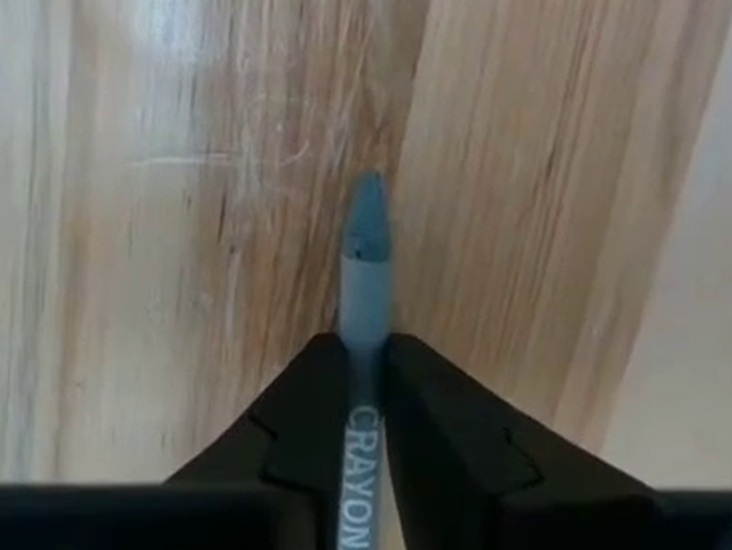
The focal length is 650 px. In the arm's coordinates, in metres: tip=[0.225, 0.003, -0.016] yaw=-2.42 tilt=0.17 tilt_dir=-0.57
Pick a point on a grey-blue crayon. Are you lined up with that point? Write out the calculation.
Grey-blue crayon: pixel (363, 276)
Spot straight below the gripper: (369, 365)
Error right in the picture ≈ -0.001 m
Error up in the picture ≈ 0.017 m
Picture right, in the arm's axes = (cos(yaw), sin(yaw)) = (cos(-2.42), sin(-2.42)) = (-0.751, -0.661)
Picture up, in the arm's axes = (-sin(yaw), cos(yaw)) = (0.661, -0.751)
Move = error right * picture right + error up * picture up = -0.001 * (-0.751, -0.661) + 0.017 * (0.661, -0.751) = (0.012, -0.012) m
Target = tip + move = (0.225, 0.003) + (0.012, -0.012) = (0.237, -0.009) m
Distance to move = sqrt(0.012^2 + (-0.012)^2) = 0.017 m
Lined up (within 0.02 m)? 0.017 < 0.02, so yes
